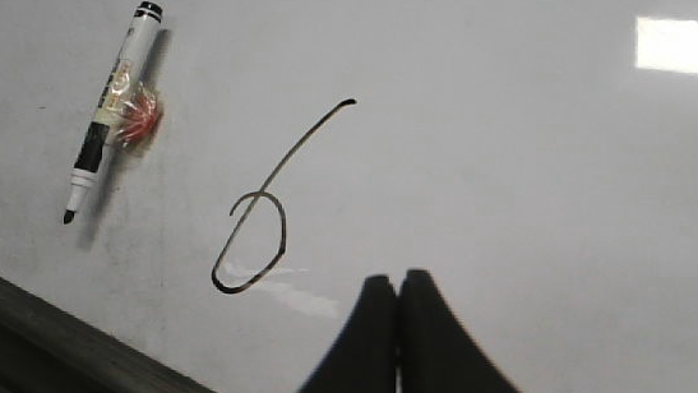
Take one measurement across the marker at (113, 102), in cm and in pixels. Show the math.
Real size ≈ 14.2 cm
Edges: (65, 223), (153, 4)
Size in pixels = sqrt((153 - 65)^2 + (223 - 4)^2) = 236 px
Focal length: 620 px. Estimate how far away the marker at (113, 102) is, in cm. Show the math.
Depth = focal length * real size / size in pixels = 620 * 14.2 / 236 = 37.3 cm
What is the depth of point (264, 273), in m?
0.313
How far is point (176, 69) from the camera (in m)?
0.396
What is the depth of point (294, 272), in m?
0.306
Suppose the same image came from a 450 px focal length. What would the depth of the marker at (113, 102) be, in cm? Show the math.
Depth = focal length * real size / size in pixels = 450 * 14.2 / 236 = 27.1 cm
